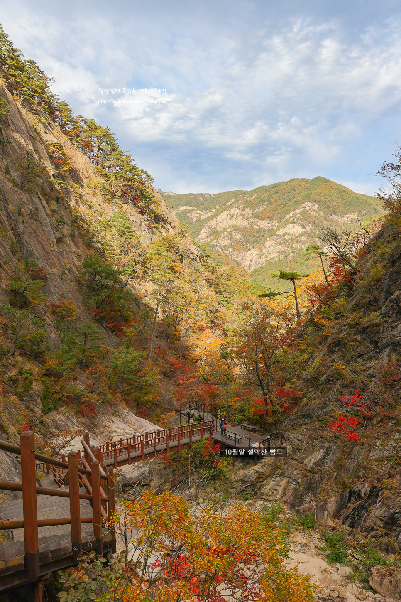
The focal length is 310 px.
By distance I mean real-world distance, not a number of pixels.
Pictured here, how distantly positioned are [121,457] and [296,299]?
20103 mm

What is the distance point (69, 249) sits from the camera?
27594 mm

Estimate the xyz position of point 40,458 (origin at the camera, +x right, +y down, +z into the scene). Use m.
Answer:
(-1.67, 1.64, 3.24)

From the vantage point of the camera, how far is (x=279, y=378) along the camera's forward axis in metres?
20.0

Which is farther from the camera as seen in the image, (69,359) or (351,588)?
(69,359)

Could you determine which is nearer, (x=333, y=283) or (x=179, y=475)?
(x=179, y=475)

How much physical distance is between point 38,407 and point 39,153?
81.4 ft

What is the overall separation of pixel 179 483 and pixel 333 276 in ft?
63.4

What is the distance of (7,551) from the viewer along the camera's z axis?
9.45ft

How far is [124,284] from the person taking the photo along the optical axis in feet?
96.8

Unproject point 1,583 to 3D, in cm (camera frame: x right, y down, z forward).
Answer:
(-171, 243, 269)

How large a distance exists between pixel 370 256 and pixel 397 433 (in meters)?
11.7

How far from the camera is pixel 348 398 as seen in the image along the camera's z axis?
13.4 meters

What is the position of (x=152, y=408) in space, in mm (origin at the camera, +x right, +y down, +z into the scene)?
(-3652, 8229, 23906)

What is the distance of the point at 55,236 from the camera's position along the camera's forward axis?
83.7 feet

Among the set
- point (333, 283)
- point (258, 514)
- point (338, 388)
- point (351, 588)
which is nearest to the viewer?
point (351, 588)

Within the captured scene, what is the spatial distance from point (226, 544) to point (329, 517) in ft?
26.5

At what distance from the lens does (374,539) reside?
32.2 feet

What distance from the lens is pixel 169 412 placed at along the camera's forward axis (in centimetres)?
2428

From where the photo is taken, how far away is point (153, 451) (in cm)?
1429

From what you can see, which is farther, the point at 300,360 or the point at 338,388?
the point at 300,360

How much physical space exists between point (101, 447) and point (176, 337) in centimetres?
1919

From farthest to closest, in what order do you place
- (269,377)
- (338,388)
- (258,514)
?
(269,377) > (338,388) > (258,514)
